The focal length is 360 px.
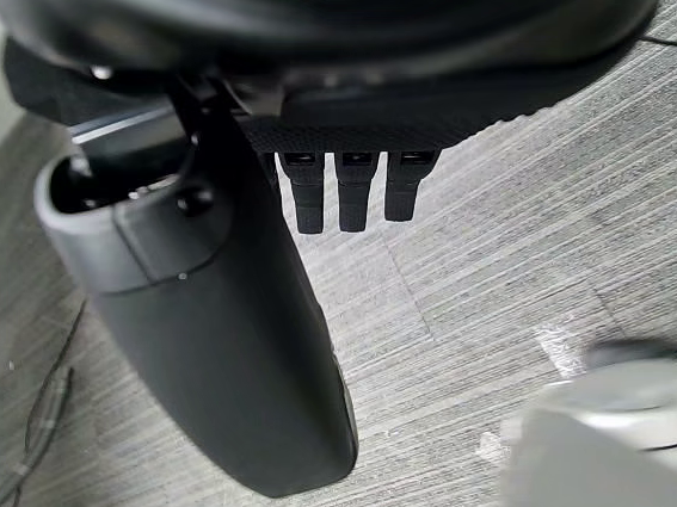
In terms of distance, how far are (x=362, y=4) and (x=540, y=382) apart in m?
0.602

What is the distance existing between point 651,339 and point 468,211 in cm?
29.2

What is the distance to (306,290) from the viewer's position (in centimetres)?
6.7

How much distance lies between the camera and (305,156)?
11.0 centimetres

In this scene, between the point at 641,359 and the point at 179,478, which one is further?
the point at 179,478

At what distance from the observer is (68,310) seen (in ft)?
3.636

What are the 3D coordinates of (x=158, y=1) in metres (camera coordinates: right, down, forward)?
(-0.021, -0.029, 0.040)

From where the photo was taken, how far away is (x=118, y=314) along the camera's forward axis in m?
0.053

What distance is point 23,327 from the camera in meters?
1.225

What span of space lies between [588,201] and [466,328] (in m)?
0.255

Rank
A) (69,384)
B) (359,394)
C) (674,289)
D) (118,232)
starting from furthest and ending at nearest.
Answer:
(69,384) > (359,394) > (674,289) > (118,232)

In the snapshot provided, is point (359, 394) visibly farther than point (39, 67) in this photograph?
Yes

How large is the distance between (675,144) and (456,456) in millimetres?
541

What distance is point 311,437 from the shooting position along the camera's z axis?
0.071 m

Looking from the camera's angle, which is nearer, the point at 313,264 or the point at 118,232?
the point at 118,232

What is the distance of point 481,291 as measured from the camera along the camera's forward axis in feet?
1.871

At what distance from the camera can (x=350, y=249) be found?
690mm

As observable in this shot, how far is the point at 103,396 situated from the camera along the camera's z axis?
0.963m

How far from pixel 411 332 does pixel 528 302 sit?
18.7cm

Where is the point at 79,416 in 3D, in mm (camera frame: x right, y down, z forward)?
(-728, 459, 998)

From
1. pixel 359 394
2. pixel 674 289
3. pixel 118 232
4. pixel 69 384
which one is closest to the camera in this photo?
pixel 118 232

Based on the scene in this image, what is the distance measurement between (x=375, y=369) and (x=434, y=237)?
0.254m

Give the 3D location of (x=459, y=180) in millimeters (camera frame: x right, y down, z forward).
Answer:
(201, -123, 603)
